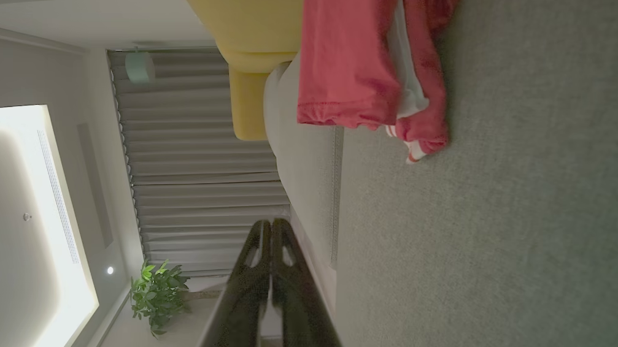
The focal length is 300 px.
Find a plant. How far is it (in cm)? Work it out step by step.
Position in the image: (158, 291)
Edge pixels: (133, 317), (181, 275)
Span in pixels = √((181 − 133)² + (317 − 275)²) = 64 px
Real span ≈ 70.9 cm
Distance from the camera = focal length × real span / span in pixels = 300 × 70.9 / 64 = 332.3 cm
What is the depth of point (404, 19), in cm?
15.8
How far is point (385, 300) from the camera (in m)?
0.250
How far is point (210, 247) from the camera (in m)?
4.153
